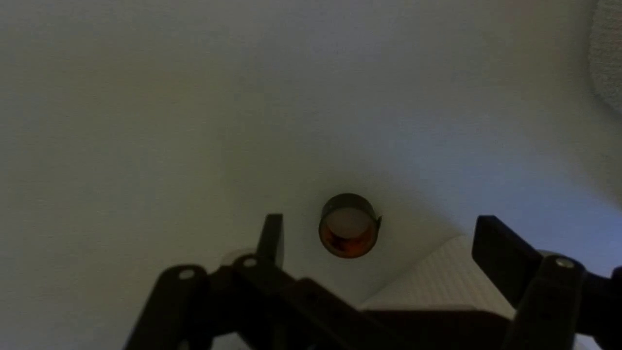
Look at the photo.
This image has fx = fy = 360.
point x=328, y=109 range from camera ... 0.284 m
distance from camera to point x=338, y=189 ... 0.302 m
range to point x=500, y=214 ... 0.292 m
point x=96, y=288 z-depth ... 0.360 m
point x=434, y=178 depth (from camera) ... 0.290 m
